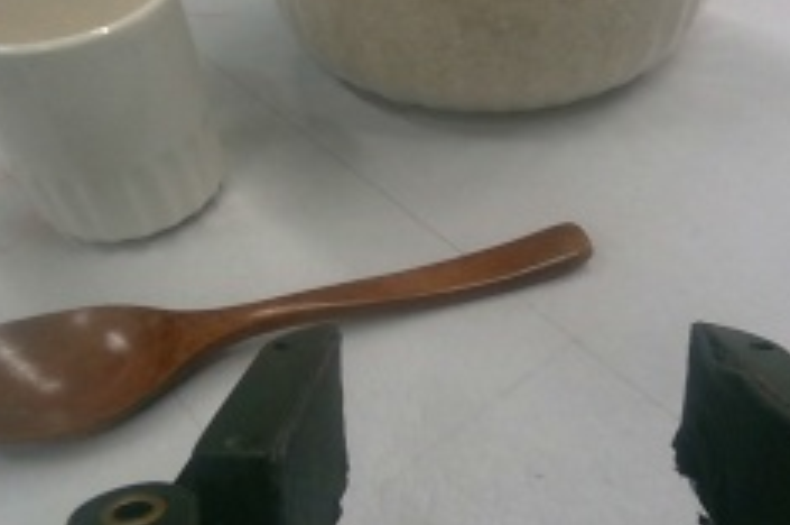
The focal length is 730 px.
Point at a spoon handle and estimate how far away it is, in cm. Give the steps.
Location: (553, 250)
Endpoints: (248, 328), (590, 242)
Apparent size = √((590 − 248)² + (328 − 242)²) = 353 px
Physical size ≈ 10.3 cm
Depth = focal length × physical size / apparent size = 730 × 10.3 / 353 = 21.3 cm
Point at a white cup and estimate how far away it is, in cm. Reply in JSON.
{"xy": [112, 31], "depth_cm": 18.5}
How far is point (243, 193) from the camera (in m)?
0.249
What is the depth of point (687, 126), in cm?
26.6
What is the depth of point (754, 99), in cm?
27.5
